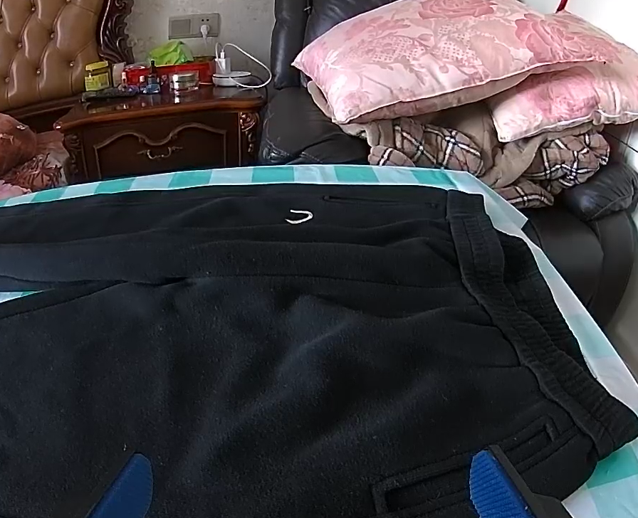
Where along the depth axis is the hip pocket located at column 425, row 485, counting from the camera?
=> about 11.1 inches
